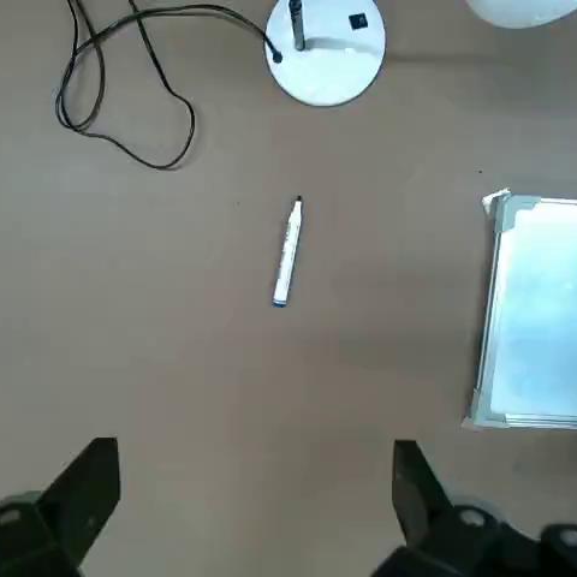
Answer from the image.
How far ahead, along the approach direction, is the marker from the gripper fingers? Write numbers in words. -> Forty-two centimetres.
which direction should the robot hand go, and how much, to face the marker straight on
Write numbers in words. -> One centimetre right / five centimetres up.
